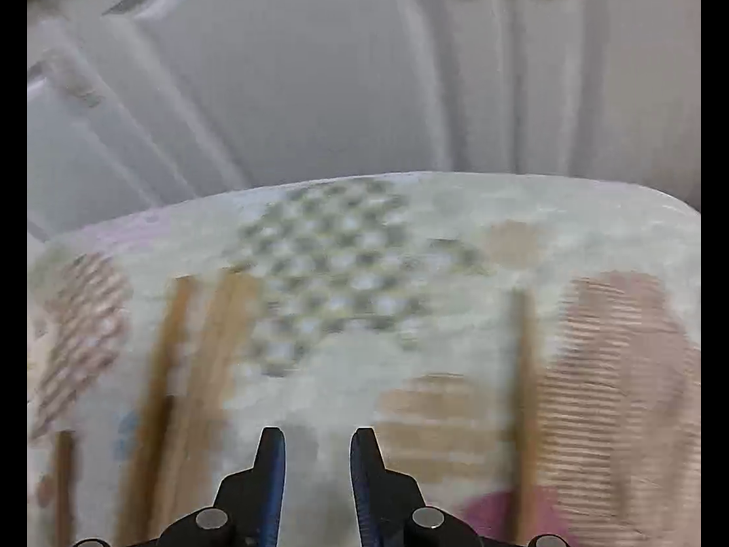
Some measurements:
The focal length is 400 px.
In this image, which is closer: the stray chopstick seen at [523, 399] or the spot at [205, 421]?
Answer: The stray chopstick seen at [523, 399].
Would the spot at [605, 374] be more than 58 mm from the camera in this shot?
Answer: Yes.
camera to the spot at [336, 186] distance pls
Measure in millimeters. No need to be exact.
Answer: 225 mm.
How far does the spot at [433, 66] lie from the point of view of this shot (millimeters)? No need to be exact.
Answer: 387 mm.
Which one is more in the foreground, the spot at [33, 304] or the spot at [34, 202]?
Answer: The spot at [33, 304].
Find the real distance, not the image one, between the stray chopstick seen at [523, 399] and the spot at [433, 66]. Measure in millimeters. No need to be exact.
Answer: 362 mm.
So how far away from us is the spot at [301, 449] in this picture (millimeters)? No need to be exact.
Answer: 153 mm.
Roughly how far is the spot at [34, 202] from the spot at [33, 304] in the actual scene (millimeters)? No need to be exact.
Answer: 566 mm.
